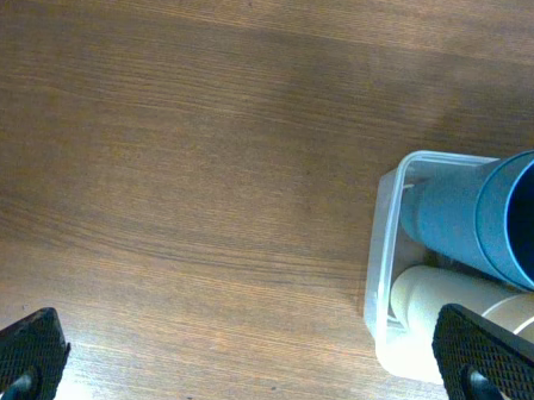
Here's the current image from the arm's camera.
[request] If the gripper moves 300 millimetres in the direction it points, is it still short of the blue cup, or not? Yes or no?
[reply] No.
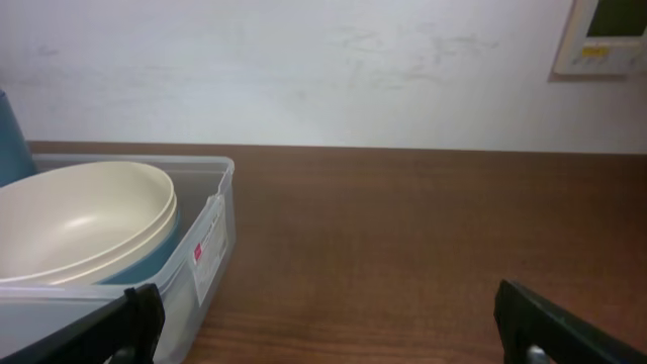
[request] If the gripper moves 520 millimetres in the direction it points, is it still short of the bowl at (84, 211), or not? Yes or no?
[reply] No.
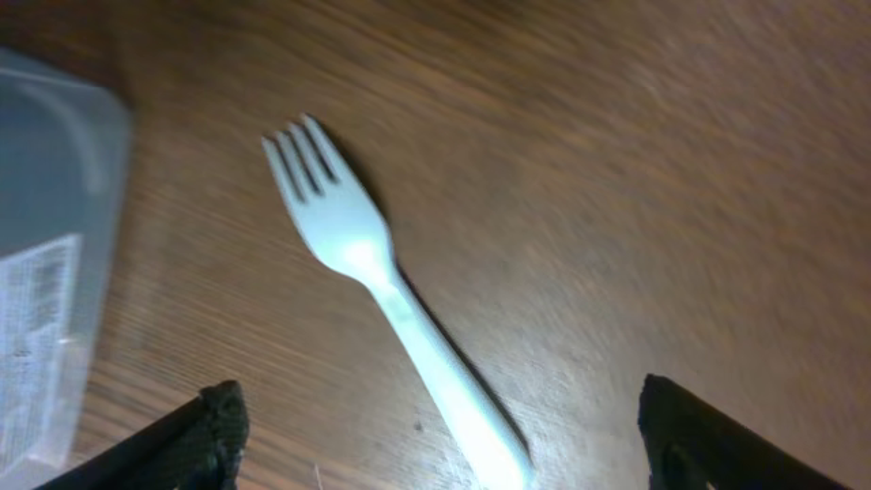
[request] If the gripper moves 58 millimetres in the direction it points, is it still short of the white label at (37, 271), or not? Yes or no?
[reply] No.
